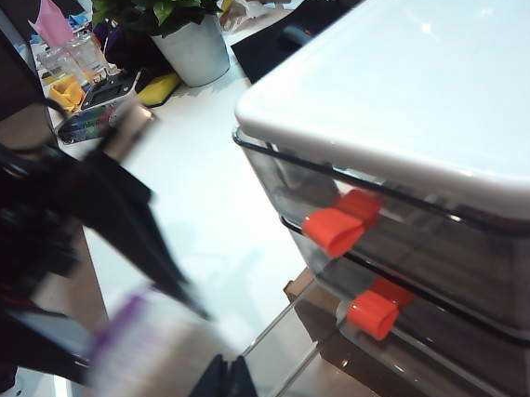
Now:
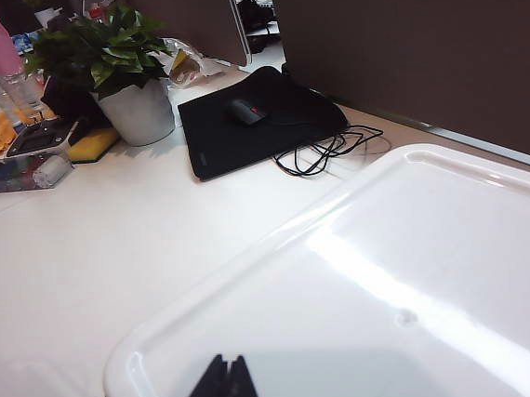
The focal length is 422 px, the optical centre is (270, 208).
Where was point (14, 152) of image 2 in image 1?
[87, 106]
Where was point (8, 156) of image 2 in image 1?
[83, 109]
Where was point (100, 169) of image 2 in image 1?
[168, 109]
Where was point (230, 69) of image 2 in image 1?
[274, 10]
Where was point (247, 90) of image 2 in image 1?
[298, 18]
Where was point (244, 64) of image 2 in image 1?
[288, 1]
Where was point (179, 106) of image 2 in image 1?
[232, 46]
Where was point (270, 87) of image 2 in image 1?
[319, 13]
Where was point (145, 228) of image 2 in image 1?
[219, 145]
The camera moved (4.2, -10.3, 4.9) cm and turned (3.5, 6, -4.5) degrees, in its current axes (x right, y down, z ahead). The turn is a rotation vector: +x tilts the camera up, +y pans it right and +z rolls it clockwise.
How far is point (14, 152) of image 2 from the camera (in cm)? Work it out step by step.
In image 1: (87, 106)
Lens distortion: small
Corrected for the turn = (87, 106) rotated by (-3.5, -6, 4.5) degrees = (43, 112)
Disparity in y = 112 - 152 = -40 px
Pixels from centre = 112 - 208 = -96 px
Depth = (focal length × move down - pixels from centre × move ahead) / disparity = (422 × (-10.3) - (-96) × 4.9) / (-40) = (-4346.6 - (-470.4)) / (-40) = -3876.2 / (-40) = 96.9 cm
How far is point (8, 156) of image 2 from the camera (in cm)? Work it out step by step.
In image 1: (83, 109)
Lens distortion: small
Corrected for the turn = (83, 109) rotated by (-3.5, -6, 4.5) degrees = (38, 115)
Disparity in y = 115 - 156 = -41 px
Pixels from centre = 115 - 208 = -93 px
Depth = (focal length × move down - pixels from centre × move ahead) / disparity = (422 × (-10.3) - (-93) × 4.9) / (-41) = (-4346.6 - (-455.7)) / (-41) = -3890.9 / (-41) = 94.9 cm
